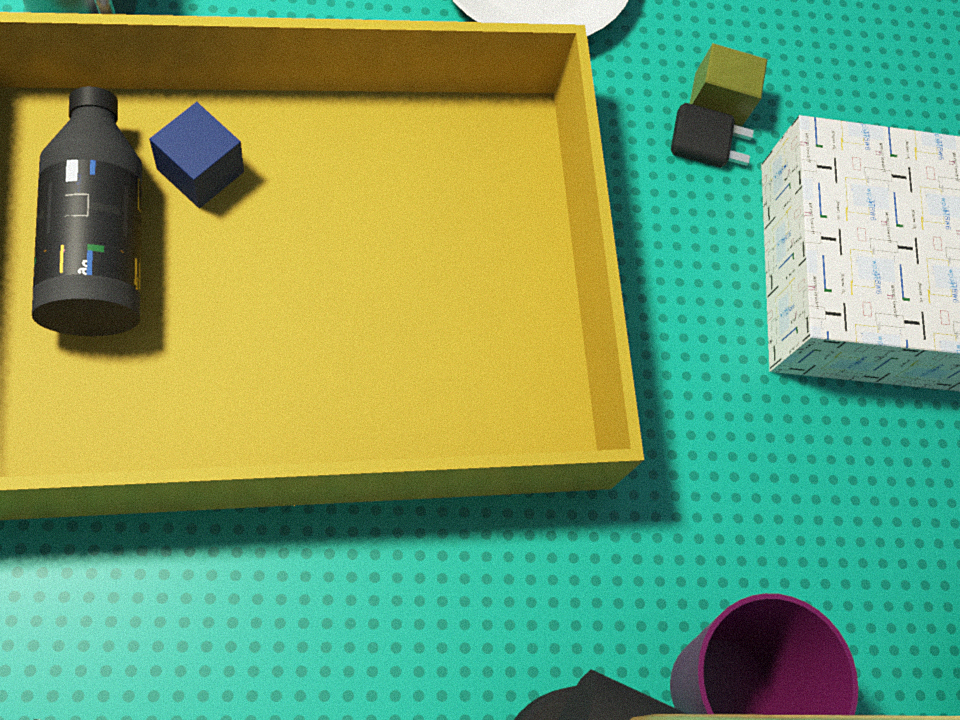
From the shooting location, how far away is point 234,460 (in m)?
0.69

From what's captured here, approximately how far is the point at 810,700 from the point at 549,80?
1.462 ft

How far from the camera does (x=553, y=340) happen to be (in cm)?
74.5

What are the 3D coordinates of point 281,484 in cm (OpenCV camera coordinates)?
(-11.2, 7.0, 63.1)

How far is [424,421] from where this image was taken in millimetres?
713

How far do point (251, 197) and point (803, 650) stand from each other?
0.45 m

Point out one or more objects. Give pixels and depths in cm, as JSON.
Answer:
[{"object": "plug", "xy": [707, 136], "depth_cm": 80.3}, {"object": "cube", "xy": [197, 154], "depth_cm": 70.7}]

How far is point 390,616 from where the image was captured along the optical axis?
0.67 metres

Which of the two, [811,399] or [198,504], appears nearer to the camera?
[198,504]

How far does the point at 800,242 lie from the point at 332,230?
310mm

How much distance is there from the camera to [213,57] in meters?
0.73

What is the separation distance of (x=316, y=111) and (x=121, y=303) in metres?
0.21

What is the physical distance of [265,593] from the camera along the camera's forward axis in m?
0.67

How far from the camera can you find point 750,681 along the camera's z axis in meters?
0.69

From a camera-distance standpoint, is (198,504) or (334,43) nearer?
(198,504)

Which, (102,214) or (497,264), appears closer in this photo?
(102,214)

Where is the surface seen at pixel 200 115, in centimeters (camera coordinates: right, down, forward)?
(-17.9, -15.7, 71.7)

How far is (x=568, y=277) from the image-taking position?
2.500 ft
